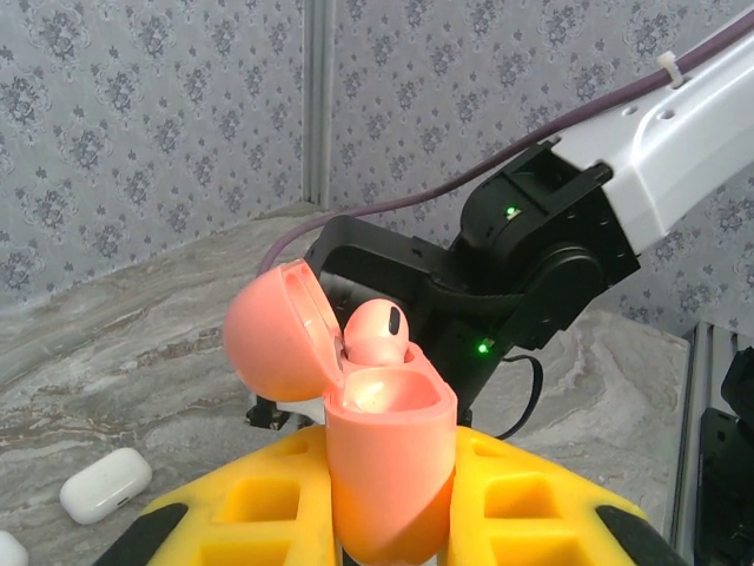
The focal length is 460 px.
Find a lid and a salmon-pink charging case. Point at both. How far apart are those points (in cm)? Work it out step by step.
Lid: at (284, 341), depth ≈ 6.4 cm
Salmon-pink charging case: at (389, 519), depth ≈ 6.7 cm
Gap in the image plane ≈ 3.0 cm
Depth gap = 6.7 - 6.4 = 0.3 cm
Distance = √(gap in the image plane² + depth gap²) = √(3.0² + 0.3²) = 3.0 cm
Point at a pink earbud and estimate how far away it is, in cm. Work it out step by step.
Pixel: (375, 335)
Edges: (344, 333), (408, 333)
Apparent span = 408 - 344 = 64 px
Actual span ≈ 1.4 cm
Depth = focal length × actual span / apparent span = 460 × 1.4 / 64 = 10.1 cm
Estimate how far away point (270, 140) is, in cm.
85.1
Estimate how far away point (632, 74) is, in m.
0.62
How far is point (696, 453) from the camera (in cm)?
45.6
